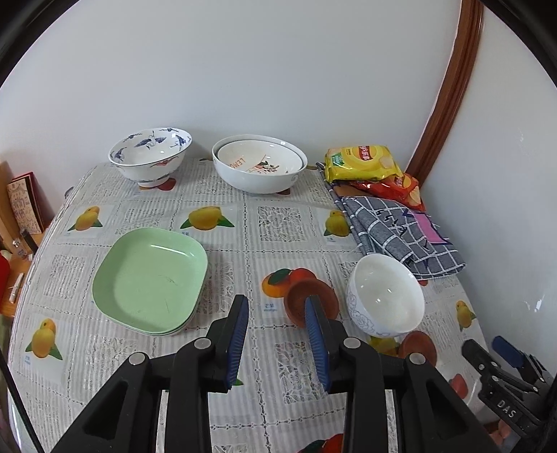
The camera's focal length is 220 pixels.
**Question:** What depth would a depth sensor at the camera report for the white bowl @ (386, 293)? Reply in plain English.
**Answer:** Somewhere near 30.2 cm.

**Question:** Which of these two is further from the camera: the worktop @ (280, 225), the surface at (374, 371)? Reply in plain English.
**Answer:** The worktop @ (280, 225), it's more distant.

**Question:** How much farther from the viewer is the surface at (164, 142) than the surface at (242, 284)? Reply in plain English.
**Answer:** Roughly 15.6 cm.

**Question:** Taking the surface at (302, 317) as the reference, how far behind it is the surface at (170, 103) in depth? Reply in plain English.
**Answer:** The surface at (170, 103) sits 16.9 cm further back.

